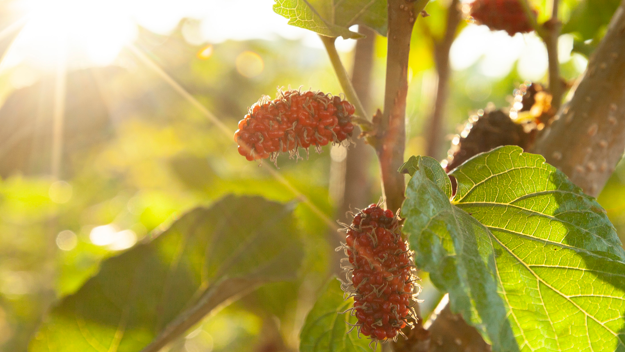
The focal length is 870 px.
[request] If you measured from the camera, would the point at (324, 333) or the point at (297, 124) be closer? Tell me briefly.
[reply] The point at (297, 124), by the look of it.
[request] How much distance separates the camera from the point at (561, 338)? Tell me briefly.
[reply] Looks like 0.159 m.
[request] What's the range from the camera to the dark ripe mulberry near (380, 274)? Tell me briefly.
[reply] The depth is 0.166 m.
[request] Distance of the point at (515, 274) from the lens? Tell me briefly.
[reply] 0.161 m.
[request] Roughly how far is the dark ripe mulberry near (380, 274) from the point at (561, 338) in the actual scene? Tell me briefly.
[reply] It comes to 0.036 m.
